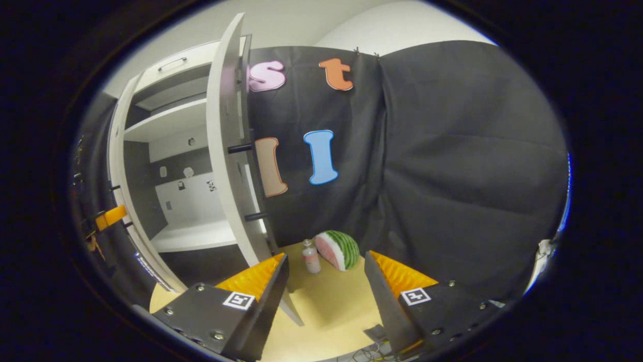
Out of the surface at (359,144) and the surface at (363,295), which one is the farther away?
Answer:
The surface at (359,144).
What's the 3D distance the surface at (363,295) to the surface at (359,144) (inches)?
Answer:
29.0 inches.
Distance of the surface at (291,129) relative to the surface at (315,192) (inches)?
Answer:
13.6 inches.
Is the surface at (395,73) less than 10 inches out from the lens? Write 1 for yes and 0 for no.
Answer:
0
